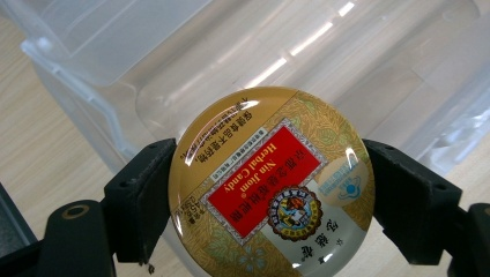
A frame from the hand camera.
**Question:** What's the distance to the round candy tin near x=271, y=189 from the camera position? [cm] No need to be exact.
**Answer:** Roughly 8 centimeters

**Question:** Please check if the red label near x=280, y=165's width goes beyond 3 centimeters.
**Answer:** No

